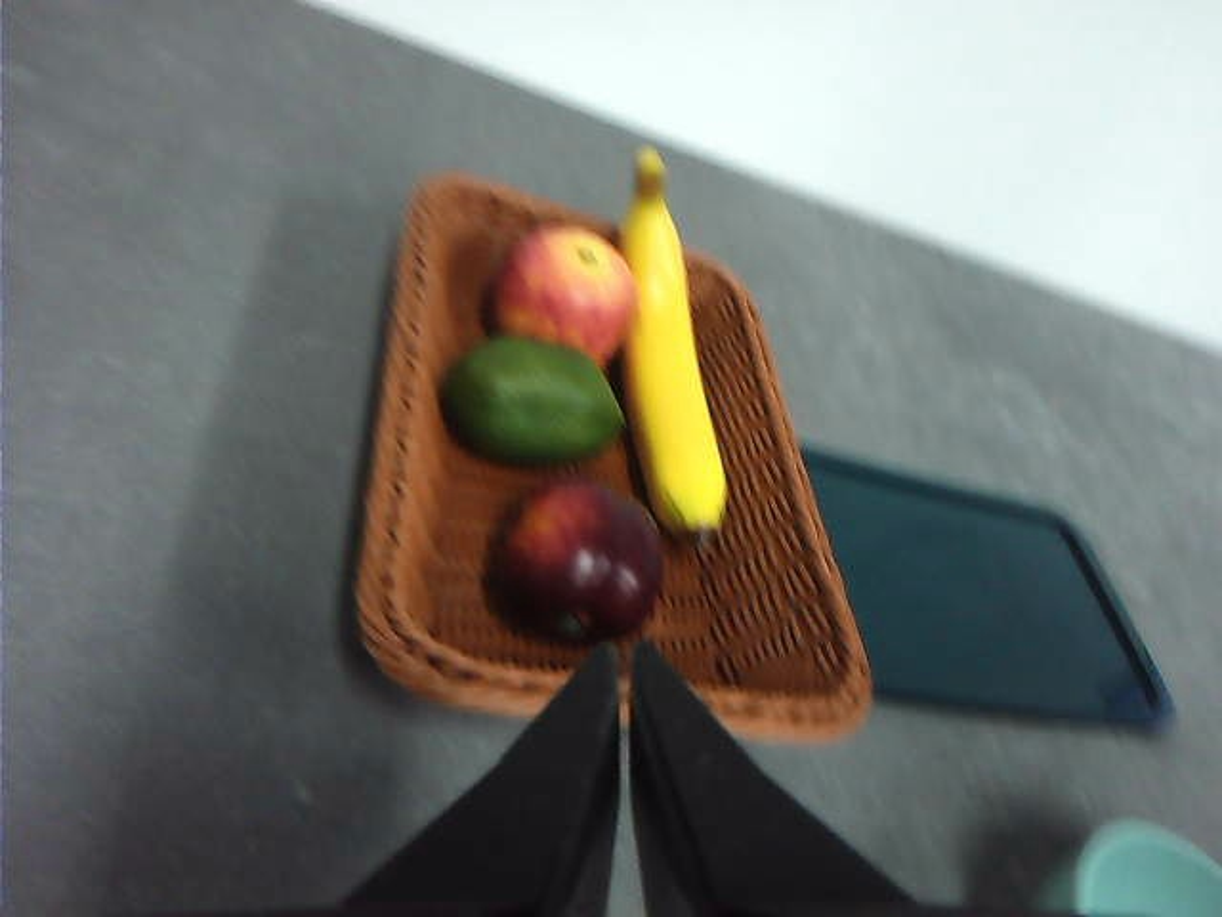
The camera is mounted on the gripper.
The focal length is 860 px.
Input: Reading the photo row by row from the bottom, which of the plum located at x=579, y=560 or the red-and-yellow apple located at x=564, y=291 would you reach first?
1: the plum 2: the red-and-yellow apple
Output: 1
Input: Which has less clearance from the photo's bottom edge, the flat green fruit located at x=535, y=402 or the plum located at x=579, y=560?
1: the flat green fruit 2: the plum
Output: 2
